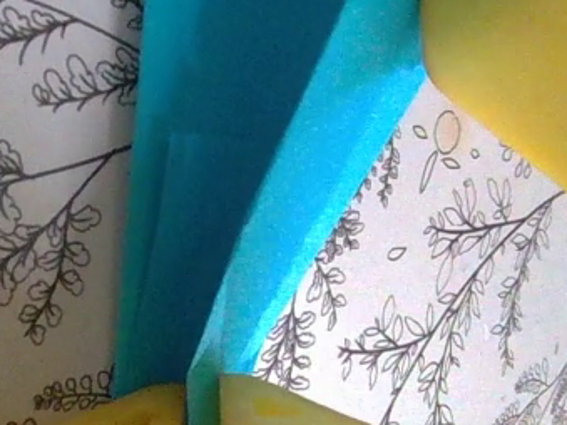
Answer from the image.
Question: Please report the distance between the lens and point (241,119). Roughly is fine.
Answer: The distance from the camera to point (241,119) is 93 mm.

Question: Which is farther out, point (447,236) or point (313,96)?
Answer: In this photo, of point (447,236) and point (313,96), the more distant one is point (447,236).

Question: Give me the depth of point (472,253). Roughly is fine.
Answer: Point (472,253) is at a depth of 150 mm.

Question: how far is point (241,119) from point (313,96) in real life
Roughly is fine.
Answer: The actual distance between point (313,96) and point (241,119) is close to 11 mm.

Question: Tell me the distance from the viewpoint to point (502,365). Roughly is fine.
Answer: Point (502,365) is at a depth of 165 mm.

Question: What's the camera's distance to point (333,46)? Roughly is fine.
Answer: The camera is separated from point (333,46) by 94 mm.

